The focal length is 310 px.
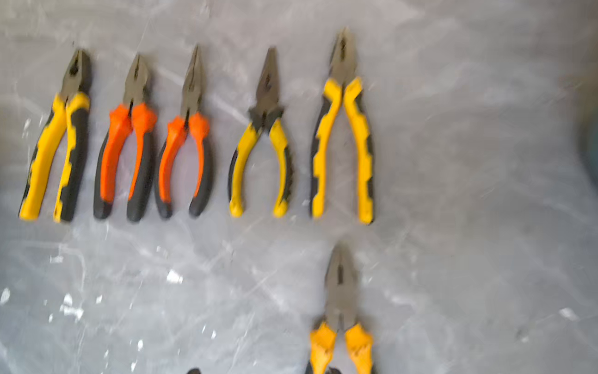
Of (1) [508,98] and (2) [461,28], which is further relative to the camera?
(2) [461,28]

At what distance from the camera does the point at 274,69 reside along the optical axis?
311 millimetres

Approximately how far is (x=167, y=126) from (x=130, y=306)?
0.165m

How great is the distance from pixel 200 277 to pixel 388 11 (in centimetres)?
30.6

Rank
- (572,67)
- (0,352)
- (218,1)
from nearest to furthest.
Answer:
(0,352) < (572,67) < (218,1)

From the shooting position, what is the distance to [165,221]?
0.276 metres

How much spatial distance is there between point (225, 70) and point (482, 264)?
28.2cm

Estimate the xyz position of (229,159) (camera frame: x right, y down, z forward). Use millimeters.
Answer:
(-67, -24, 293)

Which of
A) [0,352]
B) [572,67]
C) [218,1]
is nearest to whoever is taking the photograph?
[0,352]

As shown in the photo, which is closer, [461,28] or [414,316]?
[414,316]

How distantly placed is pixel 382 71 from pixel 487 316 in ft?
0.705

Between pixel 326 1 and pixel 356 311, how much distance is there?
292 mm

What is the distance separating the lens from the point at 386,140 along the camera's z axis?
297 millimetres

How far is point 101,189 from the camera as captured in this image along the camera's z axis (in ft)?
0.876

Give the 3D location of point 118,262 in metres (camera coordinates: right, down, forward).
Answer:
(-0.167, 0.065, 0.264)

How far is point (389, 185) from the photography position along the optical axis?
0.285 meters

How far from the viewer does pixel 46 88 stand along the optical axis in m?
0.319

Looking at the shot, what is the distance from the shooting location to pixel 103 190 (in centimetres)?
26.8

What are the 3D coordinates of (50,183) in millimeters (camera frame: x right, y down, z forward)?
(-253, -4, 286)

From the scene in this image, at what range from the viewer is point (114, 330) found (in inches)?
9.72

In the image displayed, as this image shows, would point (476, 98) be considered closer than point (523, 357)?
No

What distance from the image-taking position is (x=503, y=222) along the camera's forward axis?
276 mm

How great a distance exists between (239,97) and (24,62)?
0.863ft
